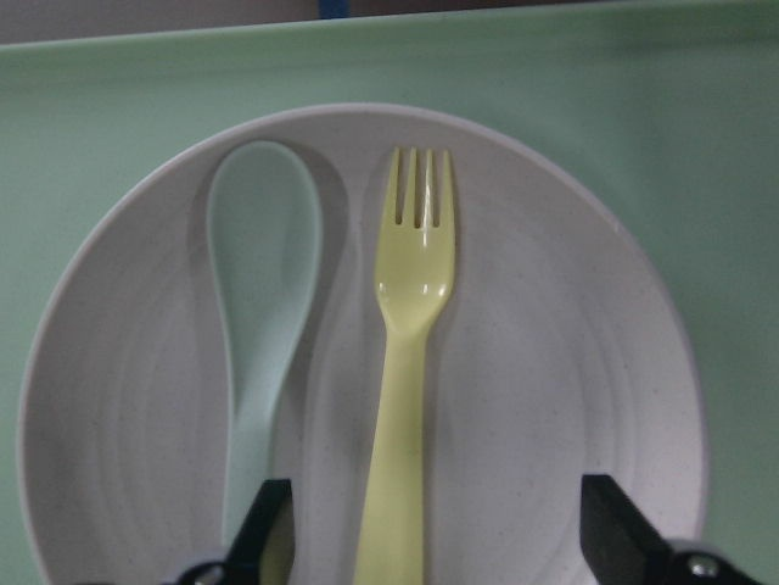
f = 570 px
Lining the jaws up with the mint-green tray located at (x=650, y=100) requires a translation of 7 cm right and 12 cm up.
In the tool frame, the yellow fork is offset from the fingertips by 0 cm left, 7 cm up and 3 cm forward.
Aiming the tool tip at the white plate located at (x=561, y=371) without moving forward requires 4 cm right and 3 cm up.
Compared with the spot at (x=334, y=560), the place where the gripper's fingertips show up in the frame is higher.
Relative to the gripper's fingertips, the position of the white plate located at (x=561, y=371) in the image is higher.
